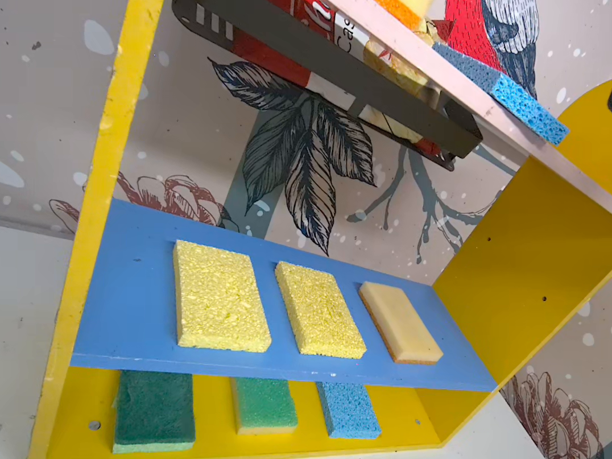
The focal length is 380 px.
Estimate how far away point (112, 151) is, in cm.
19.3
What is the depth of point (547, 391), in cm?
82.9
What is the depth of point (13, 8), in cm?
40.9
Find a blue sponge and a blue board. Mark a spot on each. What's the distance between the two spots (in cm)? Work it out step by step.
Blue sponge: at (494, 81), depth ~ 26.7 cm
Blue board: at (130, 316), depth ~ 30.5 cm
Gap across the image ~ 31.8 cm
Depth gap = 30.5 - 26.7 = 3.8 cm
Total distance = sqrt(gap across the image**2 + depth gap**2) = sqrt(31.8**2 + 3.8**2) = 32.0 cm
